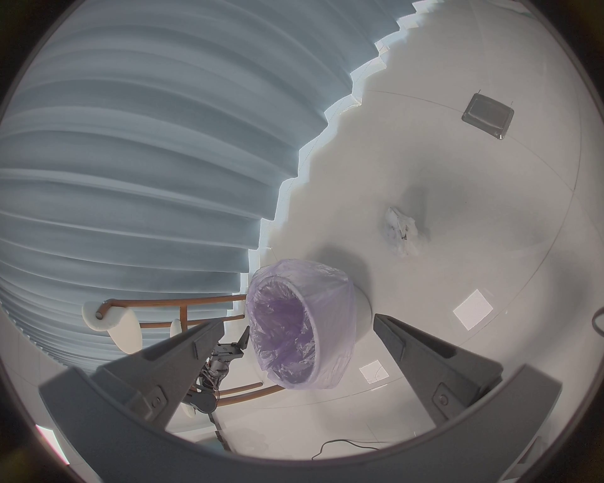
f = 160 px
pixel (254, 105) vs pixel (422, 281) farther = pixel (254, 105)
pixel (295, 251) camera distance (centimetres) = 63.0
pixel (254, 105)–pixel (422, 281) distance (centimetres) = 67.4
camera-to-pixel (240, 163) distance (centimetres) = 55.4
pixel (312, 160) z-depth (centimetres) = 60.0
